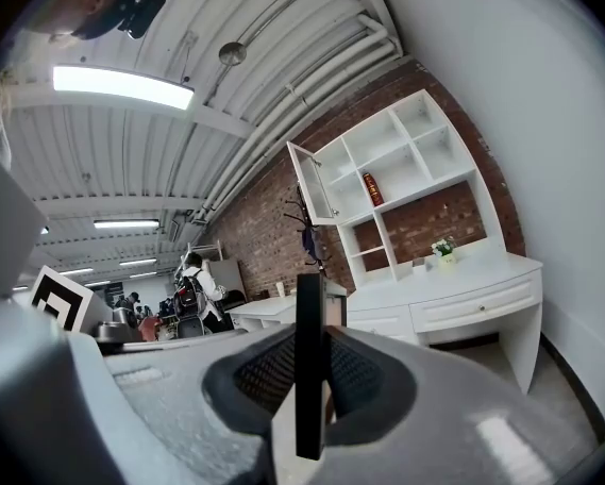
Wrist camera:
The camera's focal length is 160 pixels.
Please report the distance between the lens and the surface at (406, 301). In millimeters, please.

635 millimeters

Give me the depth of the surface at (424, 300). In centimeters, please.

57.2 centimeters

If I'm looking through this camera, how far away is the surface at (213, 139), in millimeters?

1865 millimeters

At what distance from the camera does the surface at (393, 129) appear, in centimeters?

107.2 centimeters

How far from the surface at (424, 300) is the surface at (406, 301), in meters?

0.085 meters

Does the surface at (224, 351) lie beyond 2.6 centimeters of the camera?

yep

